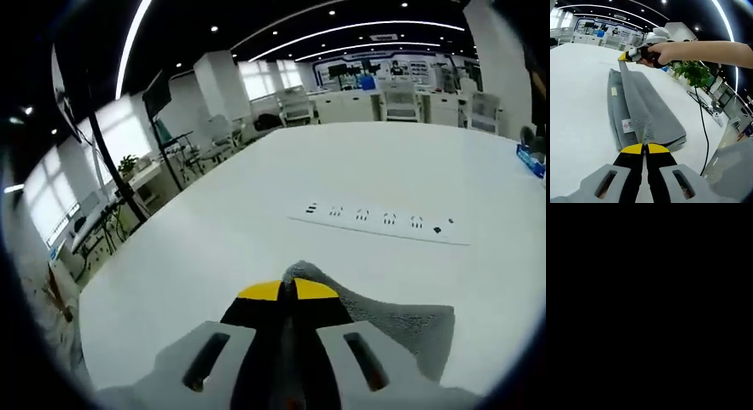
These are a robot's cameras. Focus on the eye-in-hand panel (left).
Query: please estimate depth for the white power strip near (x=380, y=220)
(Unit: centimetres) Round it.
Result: It's about 23 cm away.
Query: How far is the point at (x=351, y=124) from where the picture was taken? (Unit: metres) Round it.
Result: Maybe 0.68 m.
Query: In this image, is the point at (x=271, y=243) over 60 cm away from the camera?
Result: no
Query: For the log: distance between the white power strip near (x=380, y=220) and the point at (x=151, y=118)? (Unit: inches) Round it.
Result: It comes to 77 in.
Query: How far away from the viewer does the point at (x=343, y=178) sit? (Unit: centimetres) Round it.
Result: Depth: 35 cm.
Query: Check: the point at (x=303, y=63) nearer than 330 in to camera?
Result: yes
